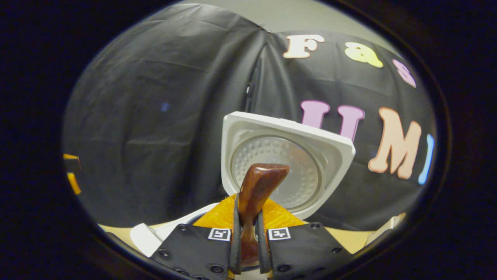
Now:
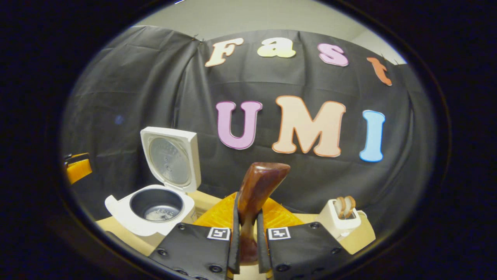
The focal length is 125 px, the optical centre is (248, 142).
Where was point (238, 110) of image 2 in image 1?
[332, 114]
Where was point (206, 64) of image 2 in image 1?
[285, 55]
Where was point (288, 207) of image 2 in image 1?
[349, 227]
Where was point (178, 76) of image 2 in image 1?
[252, 61]
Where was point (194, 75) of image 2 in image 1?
[272, 64]
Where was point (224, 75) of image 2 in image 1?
[313, 70]
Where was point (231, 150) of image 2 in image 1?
hidden
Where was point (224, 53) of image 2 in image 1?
[306, 47]
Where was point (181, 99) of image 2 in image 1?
[261, 88]
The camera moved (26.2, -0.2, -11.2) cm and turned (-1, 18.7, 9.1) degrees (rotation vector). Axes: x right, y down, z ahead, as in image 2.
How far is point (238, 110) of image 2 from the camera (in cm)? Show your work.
Match in image 1: (332, 114)
Lens distortion: too large to triangulate
Depth by eye ~ 67.4 cm
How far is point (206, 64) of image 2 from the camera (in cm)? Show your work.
Match in image 1: (285, 55)
Lens distortion: too large to triangulate
Depth by eye ~ 72.4 cm
